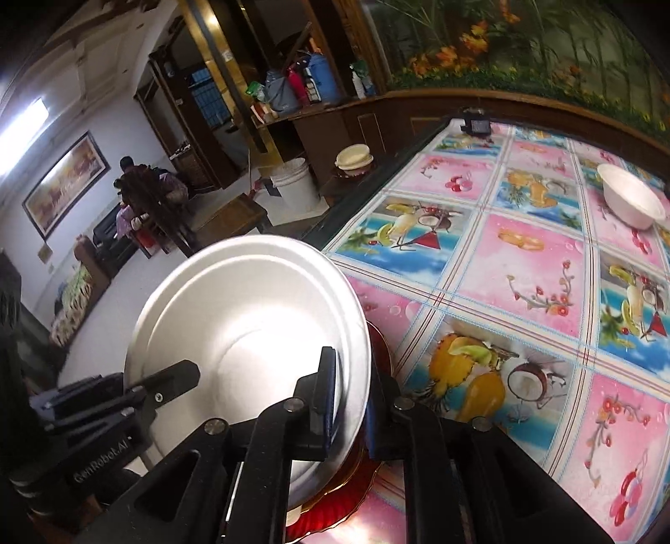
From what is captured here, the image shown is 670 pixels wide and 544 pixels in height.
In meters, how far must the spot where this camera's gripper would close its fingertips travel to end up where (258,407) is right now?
0.073

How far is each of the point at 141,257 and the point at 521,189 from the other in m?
4.151

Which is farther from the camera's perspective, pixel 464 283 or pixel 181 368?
pixel 464 283

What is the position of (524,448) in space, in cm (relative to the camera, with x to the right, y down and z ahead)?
(12.2, 10.7, 11.4)

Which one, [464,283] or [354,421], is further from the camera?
[464,283]

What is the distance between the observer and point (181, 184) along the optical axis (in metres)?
2.836

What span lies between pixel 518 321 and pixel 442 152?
14.19 inches

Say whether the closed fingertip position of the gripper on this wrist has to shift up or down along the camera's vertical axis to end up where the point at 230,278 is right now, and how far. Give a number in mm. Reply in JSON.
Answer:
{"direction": "up", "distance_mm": 43}

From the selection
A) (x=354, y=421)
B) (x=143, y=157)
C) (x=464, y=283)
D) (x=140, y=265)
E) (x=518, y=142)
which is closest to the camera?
(x=354, y=421)

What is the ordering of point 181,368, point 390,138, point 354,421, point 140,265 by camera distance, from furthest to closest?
point 140,265
point 390,138
point 181,368
point 354,421

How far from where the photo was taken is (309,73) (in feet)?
4.119

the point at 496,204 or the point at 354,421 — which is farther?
the point at 496,204

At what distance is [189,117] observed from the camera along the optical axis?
252.0cm

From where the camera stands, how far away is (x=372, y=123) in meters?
1.242

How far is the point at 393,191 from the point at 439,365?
26.2 cm

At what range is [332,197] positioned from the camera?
102.6 cm

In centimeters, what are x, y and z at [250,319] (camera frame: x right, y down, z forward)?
(-6.4, 2.2, 17.3)

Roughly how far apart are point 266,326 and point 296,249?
65 mm

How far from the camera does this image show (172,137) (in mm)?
3363

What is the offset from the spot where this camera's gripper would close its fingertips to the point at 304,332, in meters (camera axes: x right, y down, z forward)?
(-0.024, -0.008, 0.030)

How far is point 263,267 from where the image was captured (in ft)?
0.514

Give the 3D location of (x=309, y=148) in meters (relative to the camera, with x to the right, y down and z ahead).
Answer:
(-0.214, -0.931, 1.540)

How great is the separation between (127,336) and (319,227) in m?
2.461

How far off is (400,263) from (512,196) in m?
0.192

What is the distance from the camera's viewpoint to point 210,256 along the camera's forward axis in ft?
0.505

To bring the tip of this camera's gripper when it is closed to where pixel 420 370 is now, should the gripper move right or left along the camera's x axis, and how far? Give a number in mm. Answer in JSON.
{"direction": "right", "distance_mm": 58}

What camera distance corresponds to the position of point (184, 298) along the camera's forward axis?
0.509ft
